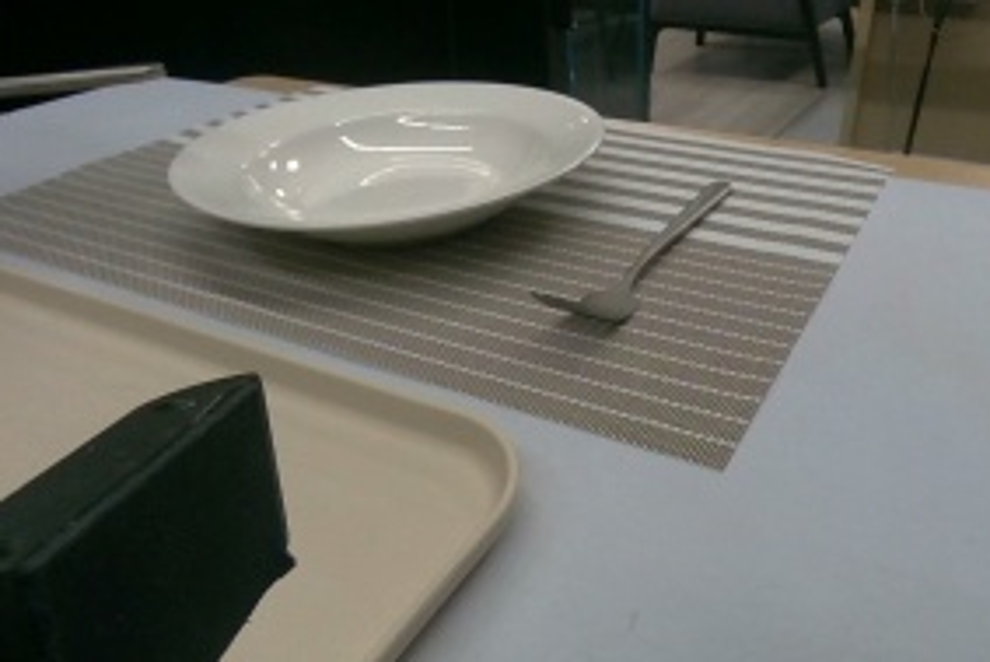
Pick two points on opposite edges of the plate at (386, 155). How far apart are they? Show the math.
True span ≈ 20.0 cm
Opposite edges: (173, 162), (582, 162)
Span in the image = 582 - 173 = 409 px
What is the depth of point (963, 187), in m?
0.411
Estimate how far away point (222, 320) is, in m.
0.314
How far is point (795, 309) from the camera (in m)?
0.309
